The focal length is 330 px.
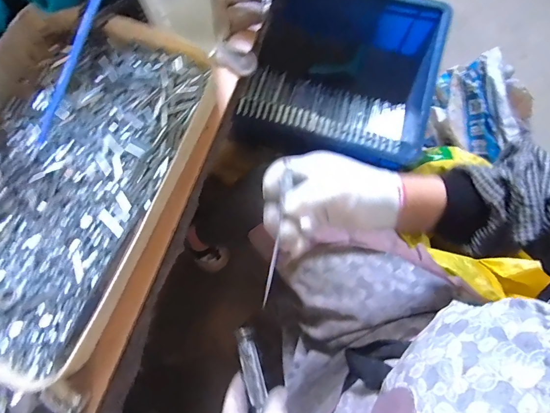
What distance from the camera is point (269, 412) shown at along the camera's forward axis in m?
0.29

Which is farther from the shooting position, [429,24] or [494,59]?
[494,59]

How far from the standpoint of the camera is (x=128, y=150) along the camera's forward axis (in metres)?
0.31

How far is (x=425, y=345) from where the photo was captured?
26.2 cm

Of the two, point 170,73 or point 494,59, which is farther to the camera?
point 494,59

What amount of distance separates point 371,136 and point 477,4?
112.6 cm

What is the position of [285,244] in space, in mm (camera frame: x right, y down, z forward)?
(10, 35, 311)

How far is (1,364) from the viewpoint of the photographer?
263 millimetres

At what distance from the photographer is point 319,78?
0.71 m

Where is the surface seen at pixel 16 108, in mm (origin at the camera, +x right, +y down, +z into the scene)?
(-272, -104, 357)

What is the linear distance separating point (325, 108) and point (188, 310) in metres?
0.67

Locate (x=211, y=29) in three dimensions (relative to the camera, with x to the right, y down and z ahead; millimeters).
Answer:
(-70, -197, 368)

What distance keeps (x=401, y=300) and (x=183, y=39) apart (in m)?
0.40

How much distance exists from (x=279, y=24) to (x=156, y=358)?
83.9 centimetres

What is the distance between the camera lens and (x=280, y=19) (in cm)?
65.7

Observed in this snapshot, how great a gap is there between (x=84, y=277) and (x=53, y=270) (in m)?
0.04

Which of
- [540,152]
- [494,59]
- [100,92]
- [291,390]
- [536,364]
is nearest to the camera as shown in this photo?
[536,364]

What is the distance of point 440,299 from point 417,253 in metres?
0.07

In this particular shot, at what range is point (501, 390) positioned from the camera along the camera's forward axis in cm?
19.3

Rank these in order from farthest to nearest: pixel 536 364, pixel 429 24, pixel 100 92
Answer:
pixel 429 24 → pixel 100 92 → pixel 536 364

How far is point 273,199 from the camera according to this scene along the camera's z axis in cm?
31.7

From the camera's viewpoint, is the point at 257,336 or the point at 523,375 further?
the point at 257,336

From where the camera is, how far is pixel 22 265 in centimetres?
29.4
